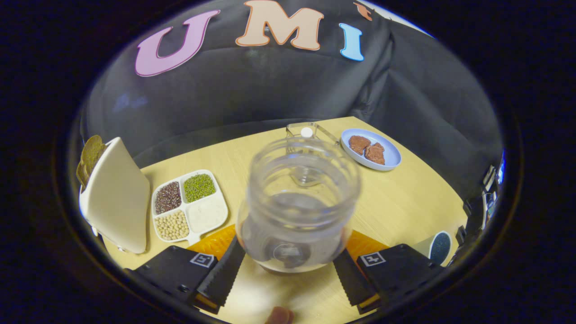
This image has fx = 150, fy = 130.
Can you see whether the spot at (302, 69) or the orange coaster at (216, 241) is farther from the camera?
spot at (302, 69)
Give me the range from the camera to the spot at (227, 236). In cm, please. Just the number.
10.8
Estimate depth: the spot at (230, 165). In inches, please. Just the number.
11.5
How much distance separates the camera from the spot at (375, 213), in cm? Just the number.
23.8
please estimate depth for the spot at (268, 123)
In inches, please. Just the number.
21.2
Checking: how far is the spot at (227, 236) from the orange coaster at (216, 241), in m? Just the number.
0.013
